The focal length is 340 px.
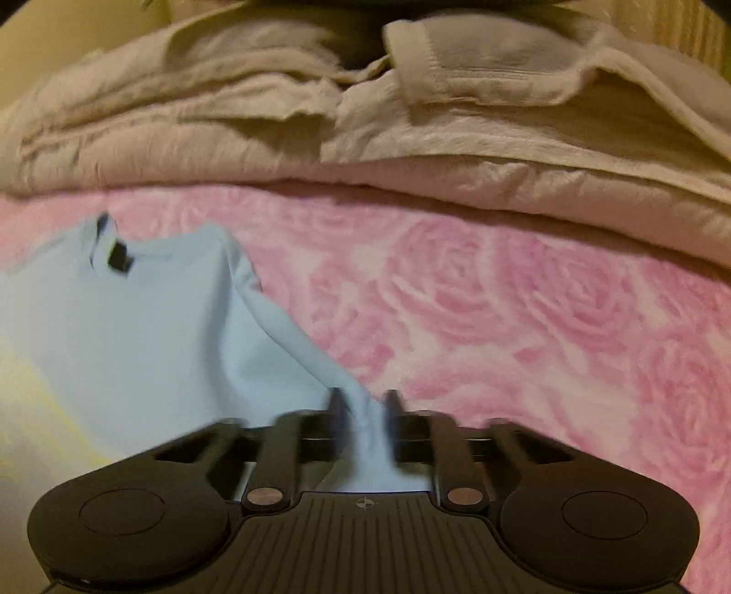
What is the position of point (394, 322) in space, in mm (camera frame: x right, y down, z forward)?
(17, 2, 185)

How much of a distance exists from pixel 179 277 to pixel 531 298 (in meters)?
0.232

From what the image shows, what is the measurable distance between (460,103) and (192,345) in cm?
22.6

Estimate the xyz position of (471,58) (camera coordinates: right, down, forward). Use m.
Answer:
(0.073, -0.172, 0.171)

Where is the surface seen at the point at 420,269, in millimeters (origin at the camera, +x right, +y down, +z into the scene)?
(36, -30, 208)

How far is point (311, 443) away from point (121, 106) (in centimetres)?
42.4

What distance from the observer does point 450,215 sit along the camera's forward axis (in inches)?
9.37

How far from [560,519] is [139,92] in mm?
445

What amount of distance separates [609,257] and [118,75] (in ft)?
1.762

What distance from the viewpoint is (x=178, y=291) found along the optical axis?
20.7 centimetres

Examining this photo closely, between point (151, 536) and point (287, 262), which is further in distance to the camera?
point (287, 262)

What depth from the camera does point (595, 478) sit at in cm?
5.5

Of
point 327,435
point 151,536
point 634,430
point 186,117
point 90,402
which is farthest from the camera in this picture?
point 186,117

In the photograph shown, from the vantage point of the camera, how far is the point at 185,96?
245 mm

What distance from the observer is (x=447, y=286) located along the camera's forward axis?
0.199m

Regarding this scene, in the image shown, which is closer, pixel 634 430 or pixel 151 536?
pixel 151 536

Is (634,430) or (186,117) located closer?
(634,430)

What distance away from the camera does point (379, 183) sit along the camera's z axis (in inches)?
9.34

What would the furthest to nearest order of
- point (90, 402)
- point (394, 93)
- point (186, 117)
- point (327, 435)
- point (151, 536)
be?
1. point (186, 117)
2. point (394, 93)
3. point (90, 402)
4. point (327, 435)
5. point (151, 536)

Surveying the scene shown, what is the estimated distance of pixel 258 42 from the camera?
20.8 centimetres

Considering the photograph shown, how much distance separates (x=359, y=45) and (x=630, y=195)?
0.245 meters

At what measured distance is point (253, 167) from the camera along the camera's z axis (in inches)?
9.91

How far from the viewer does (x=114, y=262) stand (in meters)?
0.224
